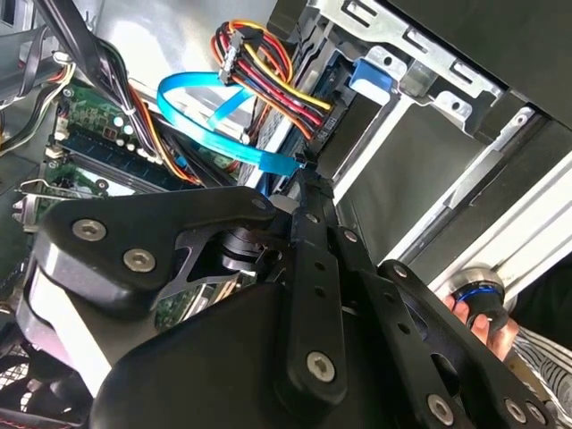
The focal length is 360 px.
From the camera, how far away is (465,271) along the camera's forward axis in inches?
16.37

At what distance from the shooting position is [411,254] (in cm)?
17.6

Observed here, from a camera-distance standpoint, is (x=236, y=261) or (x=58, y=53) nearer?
(x=236, y=261)

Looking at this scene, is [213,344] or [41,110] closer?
[213,344]

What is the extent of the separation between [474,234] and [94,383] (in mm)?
162

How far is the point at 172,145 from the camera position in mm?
255

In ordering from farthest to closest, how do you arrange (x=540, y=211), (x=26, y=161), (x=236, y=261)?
(x=540, y=211)
(x=26, y=161)
(x=236, y=261)

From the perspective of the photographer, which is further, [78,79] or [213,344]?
[78,79]

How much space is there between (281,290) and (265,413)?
0.032 m

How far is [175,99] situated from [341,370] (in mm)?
289

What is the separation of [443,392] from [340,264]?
0.048 m

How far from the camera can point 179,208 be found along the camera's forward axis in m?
0.092

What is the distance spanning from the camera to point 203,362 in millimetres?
61

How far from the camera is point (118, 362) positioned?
5.6 cm

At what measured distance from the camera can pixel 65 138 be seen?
28.1 centimetres

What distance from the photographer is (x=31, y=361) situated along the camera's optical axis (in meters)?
0.315

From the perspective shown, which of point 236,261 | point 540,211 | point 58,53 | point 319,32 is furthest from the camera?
point 540,211

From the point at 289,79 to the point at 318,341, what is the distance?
0.548 feet

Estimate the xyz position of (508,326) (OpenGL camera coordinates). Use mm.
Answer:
(259, -132, -406)

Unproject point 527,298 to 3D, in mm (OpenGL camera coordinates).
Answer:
(471, -167, -679)

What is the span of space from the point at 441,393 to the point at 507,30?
0.381ft

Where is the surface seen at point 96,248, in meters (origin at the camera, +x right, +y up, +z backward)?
(-0.037, -0.007, -0.069)

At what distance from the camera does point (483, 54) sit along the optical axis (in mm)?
121
